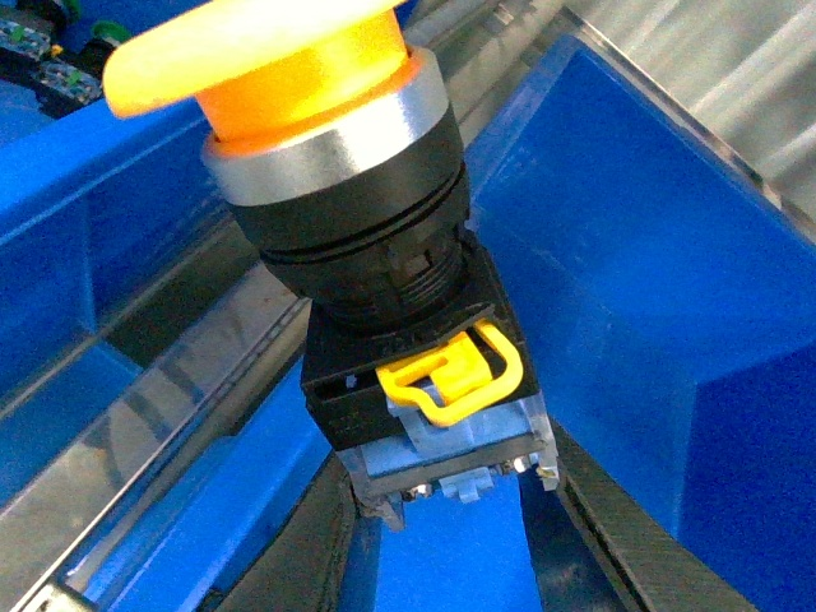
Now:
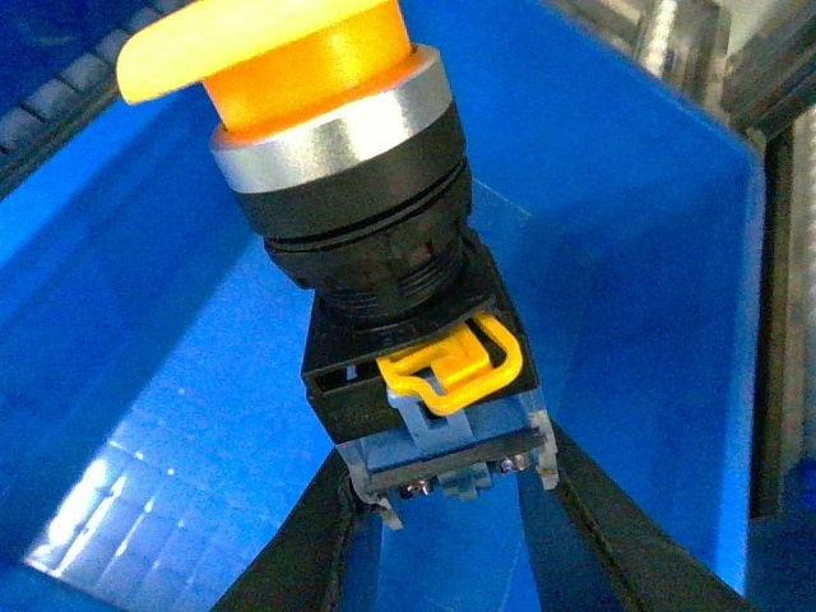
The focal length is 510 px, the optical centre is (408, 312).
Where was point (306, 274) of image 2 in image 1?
on the gripper
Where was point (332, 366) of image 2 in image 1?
on the gripper
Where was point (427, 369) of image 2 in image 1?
moved
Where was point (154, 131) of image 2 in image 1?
hidden
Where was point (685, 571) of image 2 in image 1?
on the gripper
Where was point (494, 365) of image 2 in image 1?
moved
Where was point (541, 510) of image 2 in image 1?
on the gripper
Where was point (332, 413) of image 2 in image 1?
on the gripper
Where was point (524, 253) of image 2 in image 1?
[593, 382]
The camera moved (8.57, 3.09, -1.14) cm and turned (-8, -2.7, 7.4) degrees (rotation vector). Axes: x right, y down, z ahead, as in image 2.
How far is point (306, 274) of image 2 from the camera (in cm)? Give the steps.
Match in image 1: it moves with the camera, so can't triangulate
Estimated depth ≈ 6.7 cm
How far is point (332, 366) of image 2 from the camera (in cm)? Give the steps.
Match in image 1: it moves with the camera, so can't triangulate
Estimated depth ≈ 6.9 cm
